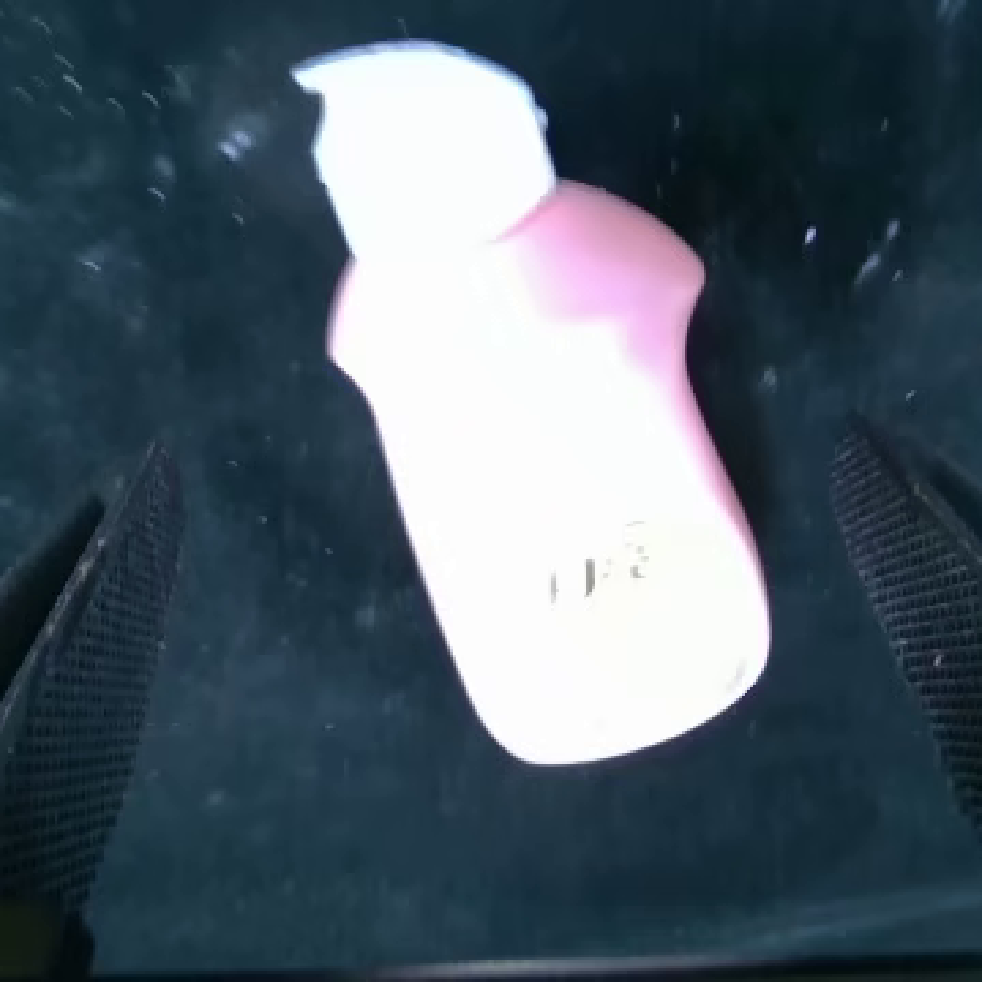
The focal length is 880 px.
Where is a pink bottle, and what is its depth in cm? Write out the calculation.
Pixel: (541, 492)
Endpoints: (379, 424), (687, 364)
Apparent size = √((687 - 379)² + (424 - 364)²) = 314 px
Actual size ≈ 4.4 cm
Distance = focal length · actual size / apparent size = 880 · 4.4 / 314 = 12.3 cm
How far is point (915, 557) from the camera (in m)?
0.10
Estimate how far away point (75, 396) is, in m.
0.14
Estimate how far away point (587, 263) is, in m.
0.11
